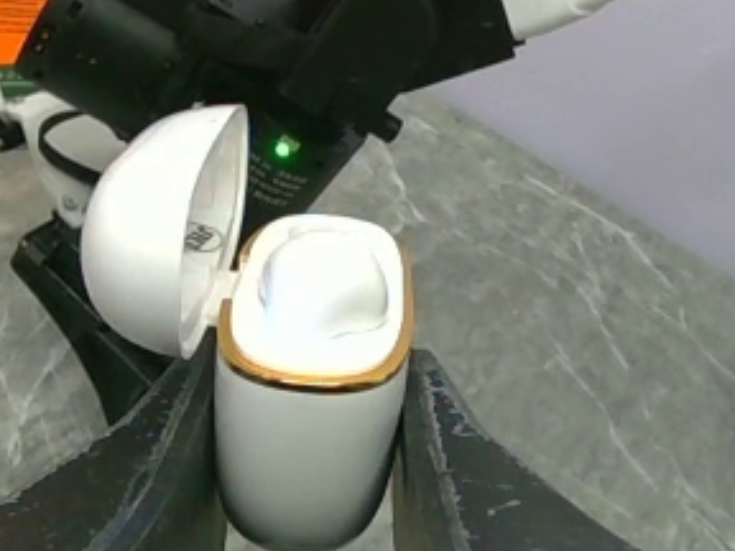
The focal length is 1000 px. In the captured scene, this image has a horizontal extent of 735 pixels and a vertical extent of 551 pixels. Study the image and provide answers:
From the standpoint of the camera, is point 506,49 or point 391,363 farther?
point 506,49

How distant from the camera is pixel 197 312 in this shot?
12.9 centimetres

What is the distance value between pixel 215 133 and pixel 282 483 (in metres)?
0.049

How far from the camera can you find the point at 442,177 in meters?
0.787

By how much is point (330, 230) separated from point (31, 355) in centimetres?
42.4

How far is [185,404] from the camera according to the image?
11.6 centimetres

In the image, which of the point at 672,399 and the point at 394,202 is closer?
the point at 672,399

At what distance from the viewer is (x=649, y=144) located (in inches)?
33.20

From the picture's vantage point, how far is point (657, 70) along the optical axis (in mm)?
819

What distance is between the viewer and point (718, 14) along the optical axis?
77.4cm

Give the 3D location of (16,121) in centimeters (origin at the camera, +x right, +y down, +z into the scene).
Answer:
(-14.8, -6.5, 41.9)

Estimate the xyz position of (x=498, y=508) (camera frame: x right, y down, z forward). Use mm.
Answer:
(11, 20, 88)

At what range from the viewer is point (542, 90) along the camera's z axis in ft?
2.913

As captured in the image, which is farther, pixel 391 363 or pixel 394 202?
pixel 394 202

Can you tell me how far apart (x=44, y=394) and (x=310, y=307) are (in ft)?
1.356

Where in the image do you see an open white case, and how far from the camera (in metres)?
[315, 325], 0.113 metres

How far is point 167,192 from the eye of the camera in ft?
0.421

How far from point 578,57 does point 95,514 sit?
0.824 meters
